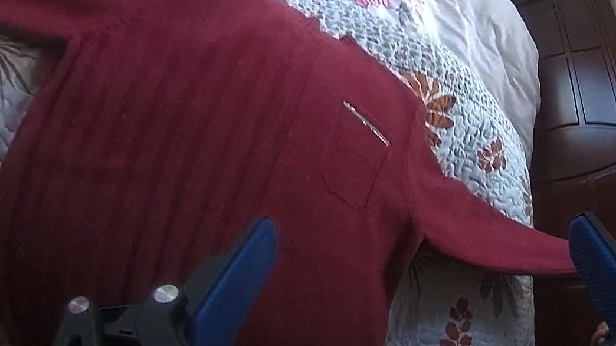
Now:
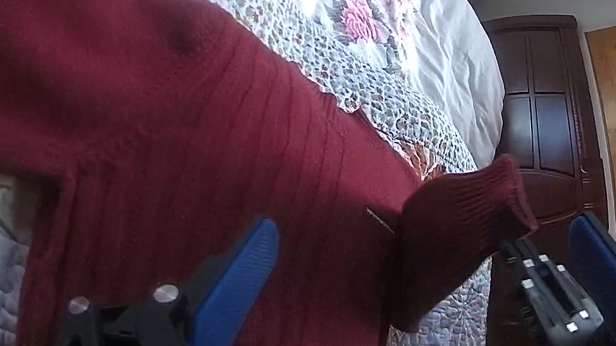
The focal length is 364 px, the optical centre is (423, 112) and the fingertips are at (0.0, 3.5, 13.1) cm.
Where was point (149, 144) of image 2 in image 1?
[140, 23]
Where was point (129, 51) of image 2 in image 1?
out of view
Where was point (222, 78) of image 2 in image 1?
out of view
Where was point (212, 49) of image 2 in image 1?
out of view
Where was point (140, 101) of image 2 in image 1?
out of view
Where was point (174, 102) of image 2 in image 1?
out of view
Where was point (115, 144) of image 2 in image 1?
[112, 22]
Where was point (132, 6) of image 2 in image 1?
out of view
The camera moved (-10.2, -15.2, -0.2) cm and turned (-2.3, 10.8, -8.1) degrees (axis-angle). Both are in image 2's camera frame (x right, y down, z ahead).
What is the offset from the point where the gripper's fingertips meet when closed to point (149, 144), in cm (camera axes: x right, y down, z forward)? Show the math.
Same point in image 1: (140, 23)
Lens distortion: too large to triangulate
Depth: about 19.5 cm
Right of the camera: about -18.6 cm
Down from the camera: about 2.1 cm
Offset = (right, down, depth) - fingertips = (-18.6, 2.1, 19.5) - (0.0, 3.5, 13.1) = (-18.6, -1.4, 6.4) cm
Between the fingers? no
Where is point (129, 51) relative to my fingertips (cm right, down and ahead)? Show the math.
Same point in image 1: out of view, so can't triangulate
Depth: about 19.7 cm
Right of the camera: about -21.3 cm
Down from the camera: about -4.4 cm
Offset = (right, down, depth) - fingertips = (-21.3, -4.4, 19.7) - (0.0, 3.5, 13.1) = (-21.3, -7.9, 6.6) cm
Between the fingers? no
